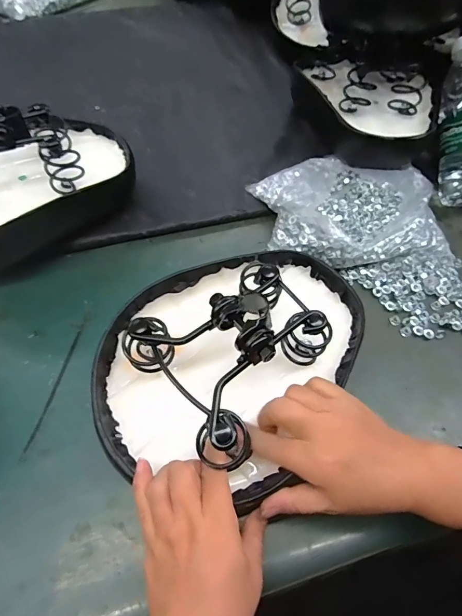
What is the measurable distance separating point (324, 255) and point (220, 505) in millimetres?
311

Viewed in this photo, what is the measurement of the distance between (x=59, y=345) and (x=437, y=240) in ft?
1.629

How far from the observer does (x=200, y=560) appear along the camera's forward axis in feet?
0.870

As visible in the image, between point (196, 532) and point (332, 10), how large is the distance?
666 millimetres

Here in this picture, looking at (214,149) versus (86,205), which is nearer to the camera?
(86,205)

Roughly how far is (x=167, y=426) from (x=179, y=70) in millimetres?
677

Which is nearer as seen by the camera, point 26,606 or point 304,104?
point 26,606

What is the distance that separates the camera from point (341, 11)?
51.7 centimetres

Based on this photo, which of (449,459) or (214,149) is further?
(214,149)

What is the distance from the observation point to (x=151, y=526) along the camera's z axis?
0.959 feet

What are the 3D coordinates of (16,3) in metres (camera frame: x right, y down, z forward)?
(-0.461, -0.658, 0.834)

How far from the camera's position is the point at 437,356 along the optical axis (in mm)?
436

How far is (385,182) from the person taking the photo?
1.725ft

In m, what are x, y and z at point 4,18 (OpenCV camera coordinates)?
(-0.480, -0.614, 0.821)

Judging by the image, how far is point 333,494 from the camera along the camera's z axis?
0.288 meters

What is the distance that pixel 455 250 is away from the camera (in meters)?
0.513

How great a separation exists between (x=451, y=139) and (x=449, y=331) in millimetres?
276

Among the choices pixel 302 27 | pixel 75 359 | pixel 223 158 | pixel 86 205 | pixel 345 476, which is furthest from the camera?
pixel 302 27

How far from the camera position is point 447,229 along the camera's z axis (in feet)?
1.739

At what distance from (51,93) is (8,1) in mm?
374

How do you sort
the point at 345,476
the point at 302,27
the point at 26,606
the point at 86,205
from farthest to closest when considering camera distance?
the point at 302,27 > the point at 86,205 > the point at 26,606 > the point at 345,476

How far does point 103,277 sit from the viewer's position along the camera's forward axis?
1.624 ft

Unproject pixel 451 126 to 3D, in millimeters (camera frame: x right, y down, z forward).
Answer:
(305, -250, 519)
